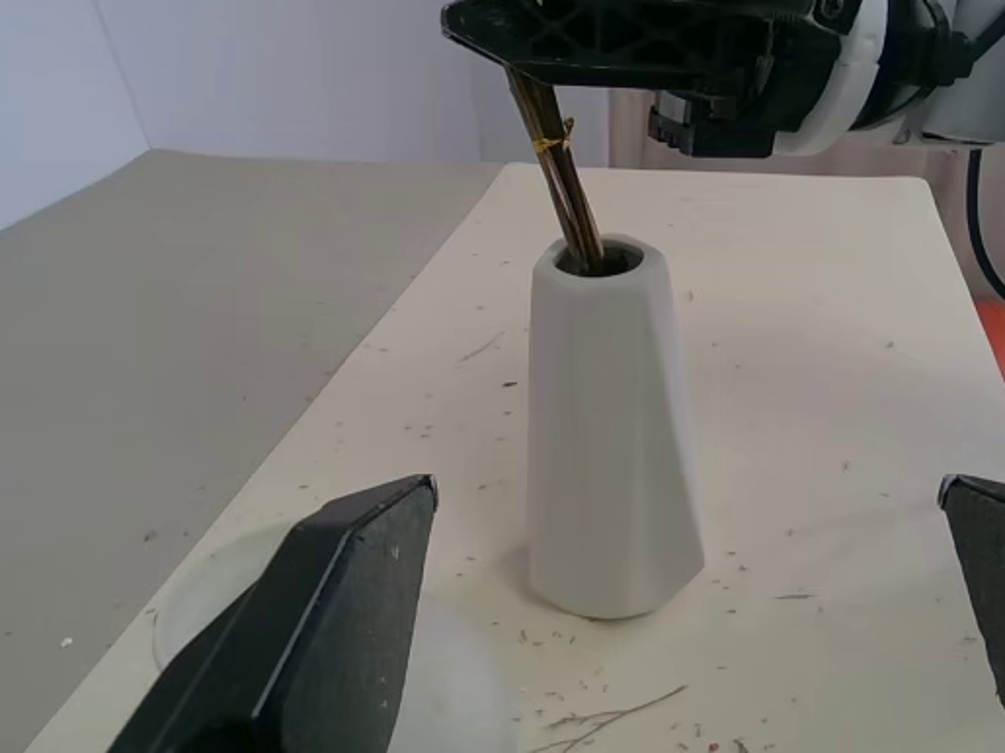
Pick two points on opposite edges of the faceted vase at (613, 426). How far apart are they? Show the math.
Real size ≈ 5.4 cm
Endpoints: (528, 431), (682, 423)
Size in the image = √((682 − 528)² + (431 − 423)²) = 154 px
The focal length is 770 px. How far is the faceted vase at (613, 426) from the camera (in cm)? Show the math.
Distance from the camera = focal length × real size ÷ size in the image = 770 × 5.4 ÷ 154 = 27.0 cm
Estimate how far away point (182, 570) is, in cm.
34.3
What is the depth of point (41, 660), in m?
0.305
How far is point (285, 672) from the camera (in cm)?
6.1
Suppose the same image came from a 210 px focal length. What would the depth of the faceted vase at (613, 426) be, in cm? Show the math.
Distance from the camera = focal length × real size ÷ size in the image = 210 × 5.4 ÷ 154 = 7.4 cm
